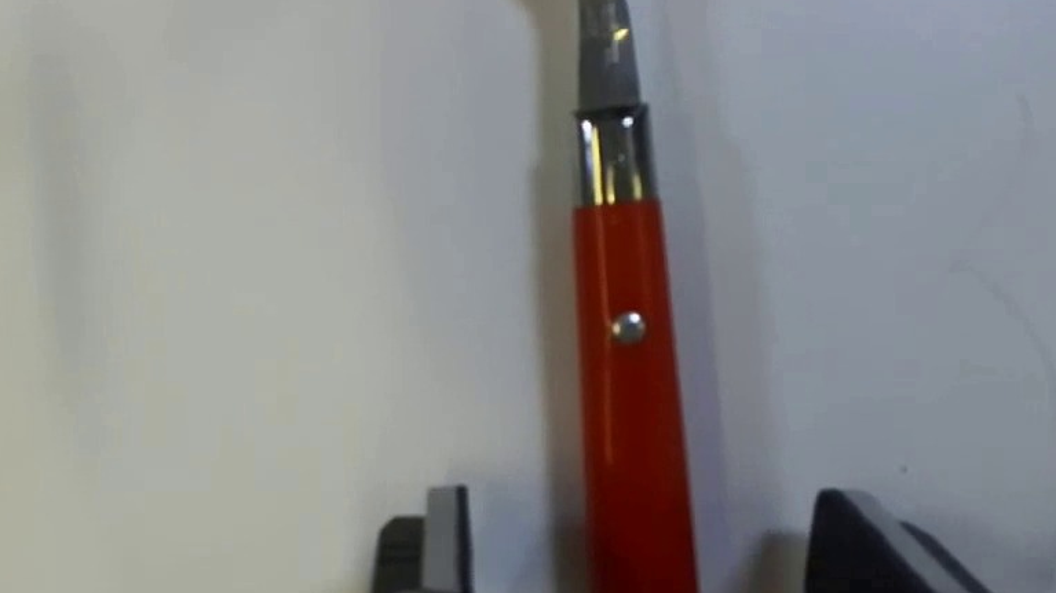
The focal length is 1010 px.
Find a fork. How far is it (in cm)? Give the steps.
Location: (629, 395)
Edge pixels: (578, 339), (674, 331)
Size in pixels = sqrt((674 - 578)**2 + (339 - 331)**2) = 96 px
Actual size ~ 1.5 cm
Depth = focal length * actual size / size in pixels = 1010 * 1.5 / 96 = 15.8 cm
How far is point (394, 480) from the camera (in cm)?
18.0
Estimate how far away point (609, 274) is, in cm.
16.0
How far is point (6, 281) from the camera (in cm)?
18.2
